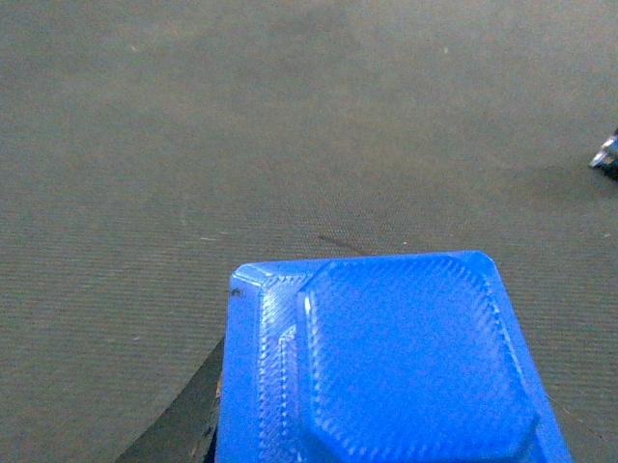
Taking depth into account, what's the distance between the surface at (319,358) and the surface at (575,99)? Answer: About 0.347 m
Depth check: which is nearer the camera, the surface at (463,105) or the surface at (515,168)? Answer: The surface at (515,168)
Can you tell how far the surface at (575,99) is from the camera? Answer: About 0.307 m
